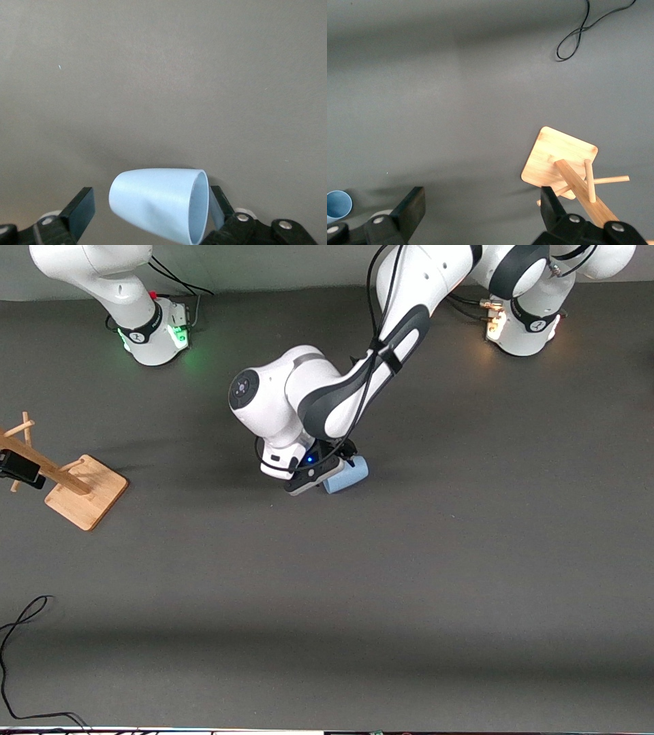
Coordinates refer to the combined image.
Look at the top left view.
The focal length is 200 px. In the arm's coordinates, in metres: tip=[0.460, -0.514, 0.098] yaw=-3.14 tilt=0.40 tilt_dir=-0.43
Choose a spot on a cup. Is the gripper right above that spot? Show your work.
Cup: at (153, 201)
Going straight down, the gripper lands at: (169, 188)
Offset right in the picture ≈ -0.016 m
Offset up in the picture ≈ -0.014 m
Picture right, in the arm's axes = (cos(yaw), sin(yaw)) = (cos(-3.14), sin(-3.14)) = (-1.000, -0.002)
Picture up, in the arm's axes = (-sin(yaw), cos(yaw)) = (0.002, -1.000)
Move = offset right · picture right + offset up · picture up = -0.016 · (-1.000, -0.002) + (-0.014) · (0.002, -1.000) = (0.016, 0.014) m
Goal = tip + move = (0.460, -0.514) + (0.016, 0.014) = (0.476, -0.500) m
Length of the move = √(0.016² + 0.014²) = 0.021 m
Lined up (within 0.02 m)? 0.021 ≥ 0.02, so no
